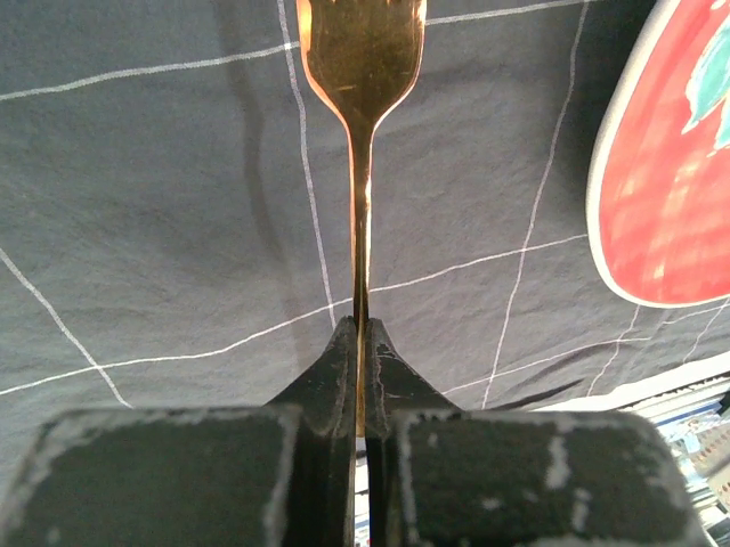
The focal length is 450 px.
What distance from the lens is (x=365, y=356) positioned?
11.0 centimetres

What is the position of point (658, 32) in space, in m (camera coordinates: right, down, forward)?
(0.071, -0.059, 0.108)

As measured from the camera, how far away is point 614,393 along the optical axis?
0.34 meters

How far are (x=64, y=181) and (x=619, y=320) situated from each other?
10.65 inches

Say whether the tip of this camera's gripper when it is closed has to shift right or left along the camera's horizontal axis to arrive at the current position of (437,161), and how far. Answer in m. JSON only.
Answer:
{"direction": "right", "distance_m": 0.025}

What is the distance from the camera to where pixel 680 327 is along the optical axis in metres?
0.29

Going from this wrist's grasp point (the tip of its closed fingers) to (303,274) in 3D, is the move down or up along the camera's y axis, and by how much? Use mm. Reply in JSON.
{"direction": "up", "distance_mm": 19}

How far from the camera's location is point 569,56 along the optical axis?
0.439 feet

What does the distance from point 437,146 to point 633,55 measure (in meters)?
0.06

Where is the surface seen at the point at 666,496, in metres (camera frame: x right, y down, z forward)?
(0.021, 0.015, 0.030)

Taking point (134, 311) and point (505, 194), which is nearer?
point (134, 311)

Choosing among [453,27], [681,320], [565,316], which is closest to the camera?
[453,27]

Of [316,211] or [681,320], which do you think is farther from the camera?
[681,320]

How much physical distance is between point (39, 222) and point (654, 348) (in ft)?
1.12

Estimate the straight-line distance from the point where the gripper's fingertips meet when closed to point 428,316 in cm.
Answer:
6.0

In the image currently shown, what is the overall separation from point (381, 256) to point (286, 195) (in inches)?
1.87

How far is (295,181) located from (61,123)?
2.29 inches

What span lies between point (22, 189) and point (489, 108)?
5.09 inches

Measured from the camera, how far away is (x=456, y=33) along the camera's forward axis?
0.391 feet

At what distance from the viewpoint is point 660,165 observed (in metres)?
0.16

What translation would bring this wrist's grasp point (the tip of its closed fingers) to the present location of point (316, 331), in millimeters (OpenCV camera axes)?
(-19, 4, 30)

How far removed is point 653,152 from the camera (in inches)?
6.07

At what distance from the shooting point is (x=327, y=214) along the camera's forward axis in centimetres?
14.5

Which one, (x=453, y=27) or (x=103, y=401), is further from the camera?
(x=103, y=401)

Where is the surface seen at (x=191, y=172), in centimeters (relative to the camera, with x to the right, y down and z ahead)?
(-4.7, -2.7, 11.7)

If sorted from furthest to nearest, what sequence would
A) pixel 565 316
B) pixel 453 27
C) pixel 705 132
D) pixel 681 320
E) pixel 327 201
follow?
pixel 681 320, pixel 565 316, pixel 705 132, pixel 327 201, pixel 453 27

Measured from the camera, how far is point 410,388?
0.289ft
